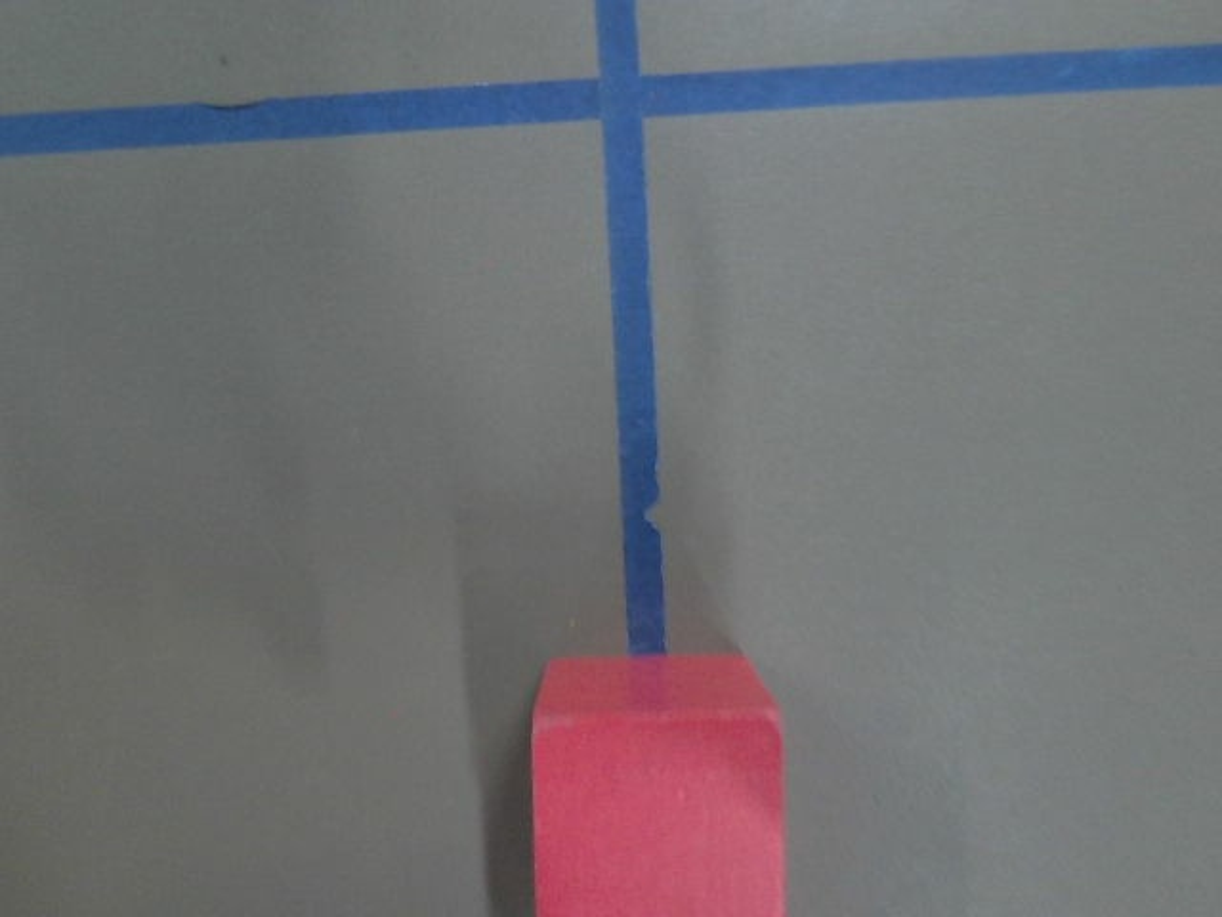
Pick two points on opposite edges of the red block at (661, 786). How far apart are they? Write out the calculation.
Physical span: about 5.0 cm
Edges: (533, 786), (781, 786)
Span in the image = 781 - 533 = 248 px
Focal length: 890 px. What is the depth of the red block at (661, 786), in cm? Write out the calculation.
Distance from the camera = focal length * physical span / span in the image = 890 * 5.0 / 248 = 17.9 cm
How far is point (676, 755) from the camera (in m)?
0.177
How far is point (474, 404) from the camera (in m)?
0.222
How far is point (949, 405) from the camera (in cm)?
22.1
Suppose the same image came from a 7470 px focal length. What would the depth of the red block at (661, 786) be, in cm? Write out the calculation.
Distance from the camera = focal length * physical span / span in the image = 7470 * 5.0 / 248 = 150.6 cm
